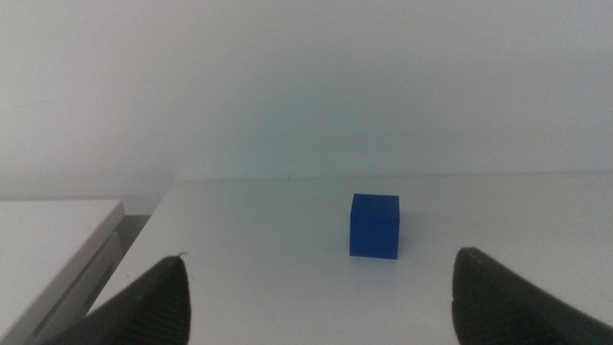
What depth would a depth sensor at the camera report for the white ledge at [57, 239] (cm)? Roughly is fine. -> 52 centimeters
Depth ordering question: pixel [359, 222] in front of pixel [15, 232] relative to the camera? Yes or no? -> yes
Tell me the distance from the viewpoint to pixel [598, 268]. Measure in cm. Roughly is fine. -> 43 centimeters
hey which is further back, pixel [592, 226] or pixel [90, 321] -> pixel [592, 226]
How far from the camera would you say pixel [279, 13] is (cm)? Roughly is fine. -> 55 centimeters
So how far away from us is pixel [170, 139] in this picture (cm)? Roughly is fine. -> 62 centimeters
